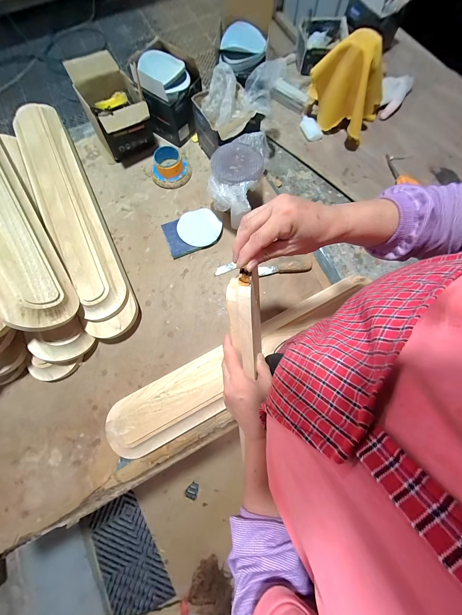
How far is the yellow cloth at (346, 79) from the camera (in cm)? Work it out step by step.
Endpoints: (360, 27), (356, 146)
Real span ≈ 31.7 cm
Span in pixels = sqrt((360 - 356)^2 + (146 - 27)^2) = 119 px
Focal length ≈ 220 px
Depth = focal length * real span / span in pixels = 220 * 31.7 / 119 = 58.6 cm
